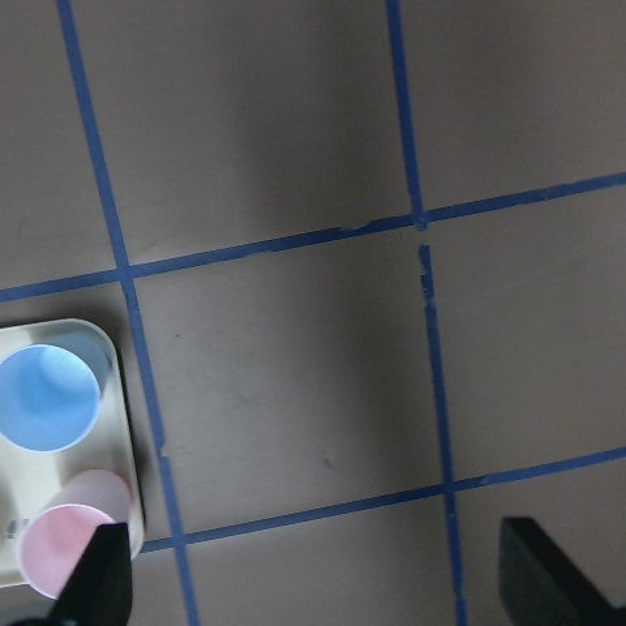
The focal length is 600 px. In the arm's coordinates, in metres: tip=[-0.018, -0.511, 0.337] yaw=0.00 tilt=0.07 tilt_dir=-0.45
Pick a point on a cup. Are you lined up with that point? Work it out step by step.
Cup: pixel (94, 498)
Going straight down, the gripper lands at: (256, 326)
Error right in the image ≈ -0.126 m
Error up in the image ≈ -0.116 m
Image right, in the arm's axes = (cos(yaw), sin(yaw)) = (cos(0.00), sin(0.00)) = (1.000, 0.000)
Image up, in the arm's axes = (-sin(yaw), cos(yaw)) = (0.000, 1.000)
Move = error right × image right + error up × image up = -0.126 × (1.000, 0.000) + (-0.116) × (0.000, 1.000) = (-0.126, -0.116) m
Goal = tip + move = (-0.018, -0.511) + (-0.126, -0.116) = (-0.144, -0.627) m
Distance to move = √((-0.126)² + (-0.116)²) = 0.171 m
Lined up (within 0.02 m)? 0.171 ≥ 0.02, so no
